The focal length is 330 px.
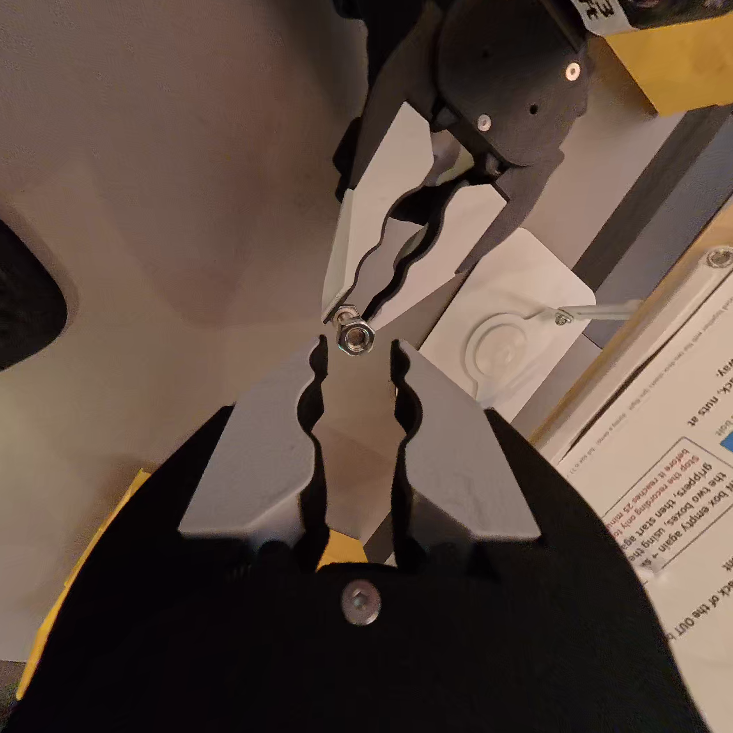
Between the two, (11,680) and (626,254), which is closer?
(626,254)

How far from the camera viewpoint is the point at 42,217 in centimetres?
25.5

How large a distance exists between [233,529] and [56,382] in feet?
1.142

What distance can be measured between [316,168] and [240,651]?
323 mm

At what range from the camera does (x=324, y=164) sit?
11.37 inches

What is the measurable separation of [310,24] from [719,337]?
353mm

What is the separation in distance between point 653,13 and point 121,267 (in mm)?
342

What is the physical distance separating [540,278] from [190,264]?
354 millimetres

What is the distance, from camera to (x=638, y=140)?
34.6 centimetres

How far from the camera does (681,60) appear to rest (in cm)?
28.1

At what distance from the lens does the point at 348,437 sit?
0.385 metres

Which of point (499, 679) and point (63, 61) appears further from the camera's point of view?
point (63, 61)

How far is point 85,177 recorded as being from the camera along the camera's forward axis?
254 millimetres

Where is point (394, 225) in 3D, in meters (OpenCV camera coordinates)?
(0.025, -0.132, 0.318)

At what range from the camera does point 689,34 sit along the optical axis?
0.261 m

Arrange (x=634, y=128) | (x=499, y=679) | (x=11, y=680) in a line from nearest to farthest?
(x=499, y=679) → (x=634, y=128) → (x=11, y=680)

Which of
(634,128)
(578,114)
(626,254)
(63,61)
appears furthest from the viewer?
(626,254)

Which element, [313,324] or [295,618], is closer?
[295,618]

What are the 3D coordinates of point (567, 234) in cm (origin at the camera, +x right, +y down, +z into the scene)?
(21.4, -14.0, 36.3)

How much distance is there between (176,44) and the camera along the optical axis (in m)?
0.243

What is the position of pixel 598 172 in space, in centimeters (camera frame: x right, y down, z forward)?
(23.5, -19.6, 34.8)

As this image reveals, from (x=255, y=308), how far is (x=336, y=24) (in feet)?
0.748

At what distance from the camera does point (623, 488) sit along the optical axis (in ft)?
0.697
